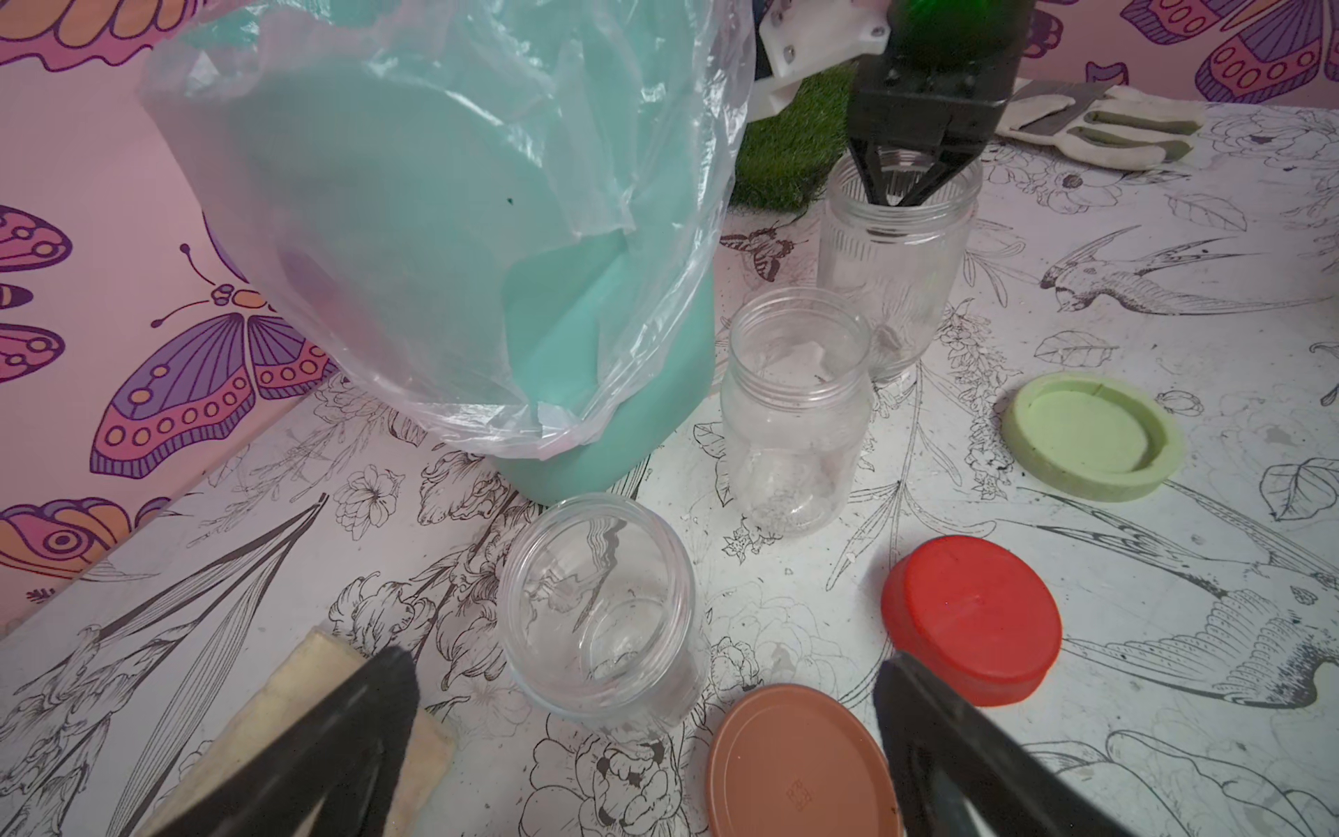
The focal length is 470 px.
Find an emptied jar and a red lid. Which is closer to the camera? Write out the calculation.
Emptied jar: pixel (630, 675), depth ≈ 17.3 cm
Red lid: pixel (969, 605), depth ≈ 22.3 cm
Compare the depths: 17.3 < 22.3
Closer to the camera: emptied jar
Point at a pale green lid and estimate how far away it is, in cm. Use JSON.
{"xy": [1090, 434], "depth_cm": 28.6}
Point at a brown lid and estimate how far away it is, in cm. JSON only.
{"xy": [797, 768], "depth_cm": 21.0}
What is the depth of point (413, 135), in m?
0.123
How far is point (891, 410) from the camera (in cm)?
32.9
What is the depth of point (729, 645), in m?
0.261
